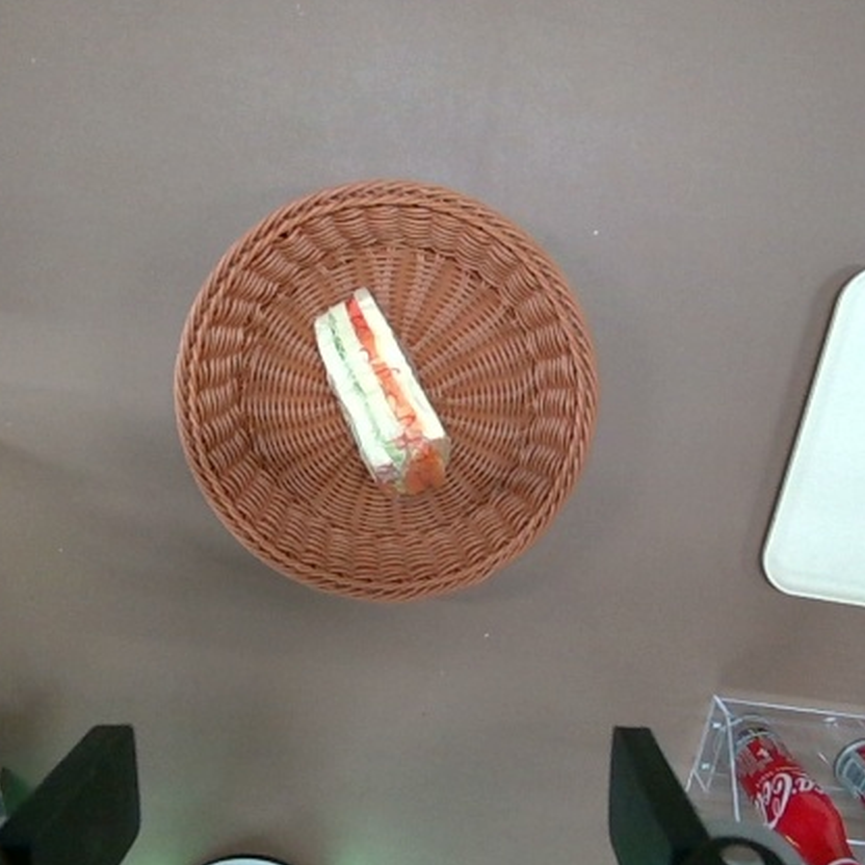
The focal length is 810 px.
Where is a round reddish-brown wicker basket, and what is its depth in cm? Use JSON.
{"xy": [246, 408], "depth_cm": 60.2}
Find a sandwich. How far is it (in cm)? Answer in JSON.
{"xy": [381, 391], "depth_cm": 51.7}
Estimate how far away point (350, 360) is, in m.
0.542
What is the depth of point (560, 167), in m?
0.577
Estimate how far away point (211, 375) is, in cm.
56.9
